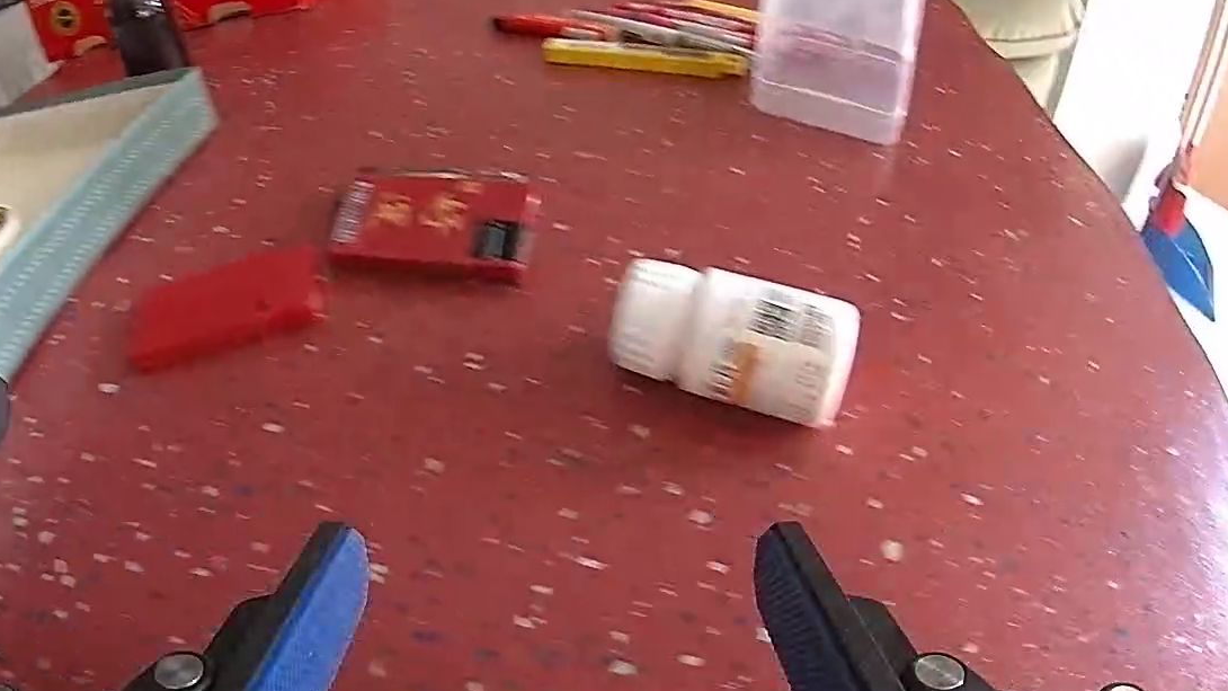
Planning a pinch grasp on the white pill bottle: how wide is it?

about 3.1 cm

Give me a length estimate for the white pill bottle.

about 5.8 cm

Of the white pill bottle and the red box located at 455,223, which sits deeper in the scene?

the red box

